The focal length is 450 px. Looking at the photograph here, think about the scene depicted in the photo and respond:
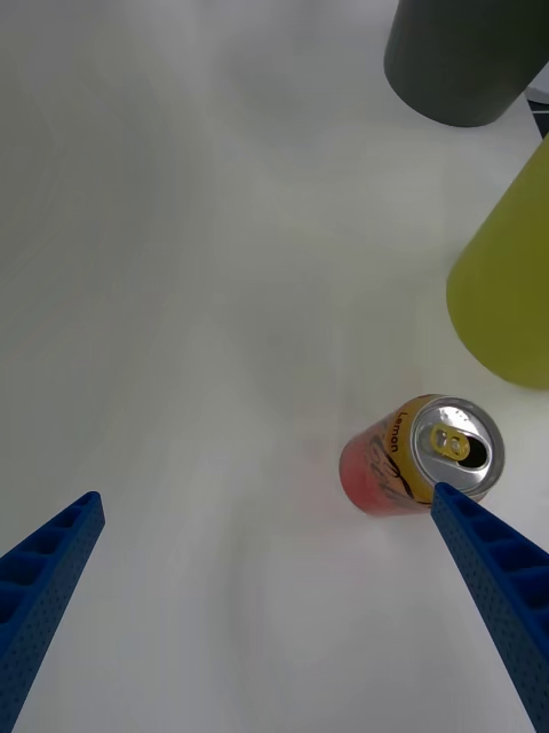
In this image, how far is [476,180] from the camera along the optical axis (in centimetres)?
48.8

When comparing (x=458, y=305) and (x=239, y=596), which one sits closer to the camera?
(x=239, y=596)

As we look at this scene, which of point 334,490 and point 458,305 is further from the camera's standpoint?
point 458,305

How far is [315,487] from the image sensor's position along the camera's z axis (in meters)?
0.35

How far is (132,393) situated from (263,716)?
0.778ft

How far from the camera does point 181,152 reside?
0.43 meters

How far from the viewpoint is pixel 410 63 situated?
479 millimetres

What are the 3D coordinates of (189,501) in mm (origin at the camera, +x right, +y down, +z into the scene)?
(-58, 95, 325)

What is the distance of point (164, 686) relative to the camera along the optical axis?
0.28 metres

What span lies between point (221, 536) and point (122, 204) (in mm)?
290

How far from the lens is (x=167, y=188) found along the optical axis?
0.41 m

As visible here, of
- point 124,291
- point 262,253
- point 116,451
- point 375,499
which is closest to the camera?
point 375,499

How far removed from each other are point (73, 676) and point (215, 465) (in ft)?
0.51

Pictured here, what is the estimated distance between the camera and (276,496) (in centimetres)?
34.0

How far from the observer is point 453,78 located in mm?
457

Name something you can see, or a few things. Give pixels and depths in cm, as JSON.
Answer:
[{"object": "can", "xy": [402, 458], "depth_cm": 24.1}]

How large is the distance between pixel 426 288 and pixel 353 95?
0.25m

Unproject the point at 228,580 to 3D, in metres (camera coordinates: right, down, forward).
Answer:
(-0.029, 0.147, 0.314)
